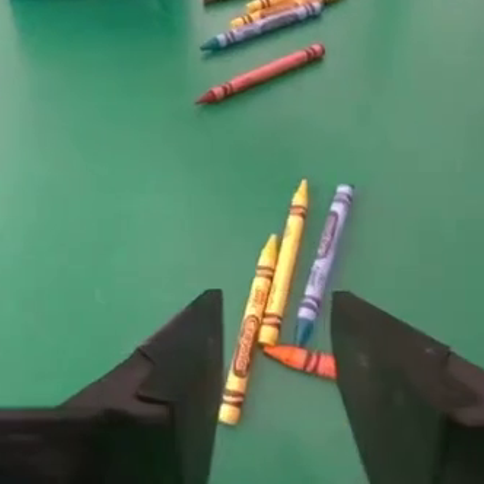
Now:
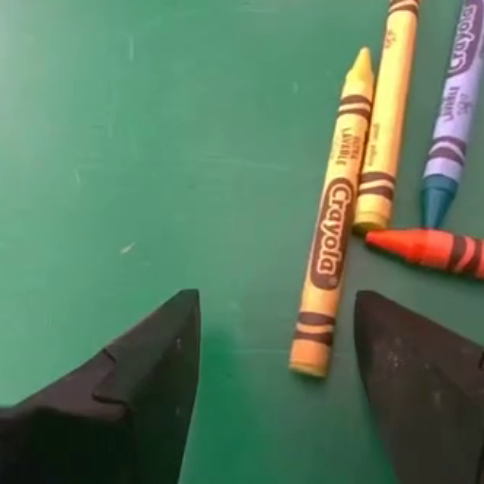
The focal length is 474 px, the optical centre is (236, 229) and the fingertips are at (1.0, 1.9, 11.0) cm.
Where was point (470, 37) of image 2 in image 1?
[328, 236]
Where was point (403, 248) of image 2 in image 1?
[281, 356]
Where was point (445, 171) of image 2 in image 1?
[307, 315]
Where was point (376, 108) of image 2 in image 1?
[276, 274]
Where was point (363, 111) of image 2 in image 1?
[268, 275]
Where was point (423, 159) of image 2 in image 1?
[298, 306]
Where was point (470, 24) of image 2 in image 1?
[329, 228]
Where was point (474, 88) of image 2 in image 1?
[328, 268]
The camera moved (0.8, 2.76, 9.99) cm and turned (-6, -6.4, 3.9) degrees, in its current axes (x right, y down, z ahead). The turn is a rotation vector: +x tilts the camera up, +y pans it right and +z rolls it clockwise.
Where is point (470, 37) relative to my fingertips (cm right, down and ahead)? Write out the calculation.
In image 1: (328, 236)
Lens distortion: small
With the camera's turn undone = (328, 236) rotated by (6, 6.4, -3.9) degrees = (384, 177)
Shift in y = 177 - 37 = 140 px
Pixels from centre = 177 - 229 = -52 px
Depth = (focal length * move down - pixels from centre * move ahead) / shift = (474 * 2.76 - (-52) * 9.99) / 140 = (1308.24 - (-519.48)) / 140 = 1827.72 / 140 = 13.1 cm
Right of the camera = (x - centre x) * depth / focal length = (470 - 236) * 13.1 / 474 = 6.5 cm
Down from the camera = (y - centre y) * depth / focal length = (37 - 229) * 13.1 / 474 = -5.3 cm
From the fingertips = (right, down, depth) - fingertips = (6.5, -5.3, 13.1) - (1.0, 1.9, 11.0) = (5.5, -7.2, 2.1) cm
Between the fingers? no
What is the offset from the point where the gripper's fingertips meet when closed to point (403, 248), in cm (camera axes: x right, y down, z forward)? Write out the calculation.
In image 1: (281, 356)
Lens distortion: small
With the camera's turn undone = (281, 356) rotated by (6, 6.4, -3.9) degrees = (341, 301)
Shift in x = 341 - 403 = -62 px
Pixels from centre = 341 - 236 = 105 px
Depth = (focal length * move right - pixels from centre * move ahead) / shift = (474 * 0.8 - 105 * 9.99) / (-62) = (379.2 - 1048.95) / (-62) = -669.75 / (-62) = 10.8 cm
Right of the camera = (x - centre x) * depth / focal length = (403 - 236) * 10.8 / 474 = 3.8 cm
Down from the camera = (y - centre y) * depth / focal length = (248 - 229) * 10.8 / 474 = 0.4 cm
From the fingertips = (right, down, depth) - fingertips = (3.8, 0.4, 10.8) - (1.0, 1.9, 11.0) = (2.8, -1.5, -0.2) cm
Between the fingers? maybe
